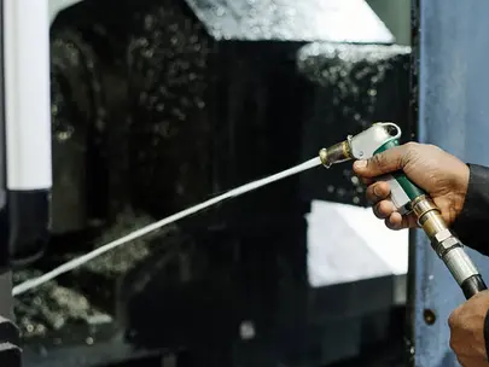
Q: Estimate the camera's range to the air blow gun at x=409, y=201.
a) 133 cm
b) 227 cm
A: a)
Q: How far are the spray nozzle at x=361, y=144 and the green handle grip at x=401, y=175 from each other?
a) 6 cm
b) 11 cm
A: a)
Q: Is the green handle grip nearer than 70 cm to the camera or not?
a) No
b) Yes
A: a)
